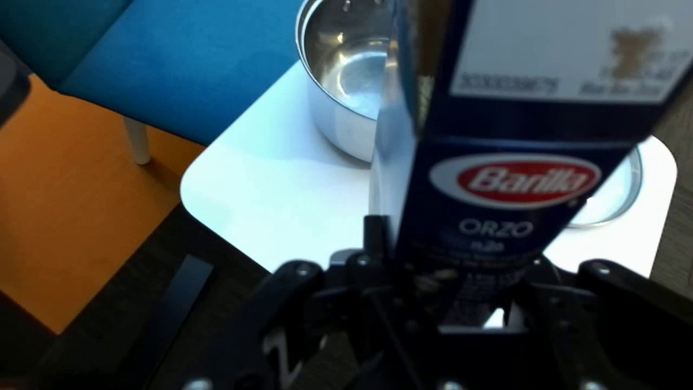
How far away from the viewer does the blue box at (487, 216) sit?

Close to 0.085 meters.

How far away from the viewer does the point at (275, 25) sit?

Close to 0.707 meters.

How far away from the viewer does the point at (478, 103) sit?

Close to 0.064 meters.

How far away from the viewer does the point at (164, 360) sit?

Close to 0.888 meters.

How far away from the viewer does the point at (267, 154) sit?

Close to 0.398 meters.

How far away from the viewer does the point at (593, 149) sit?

Close to 0.069 meters.

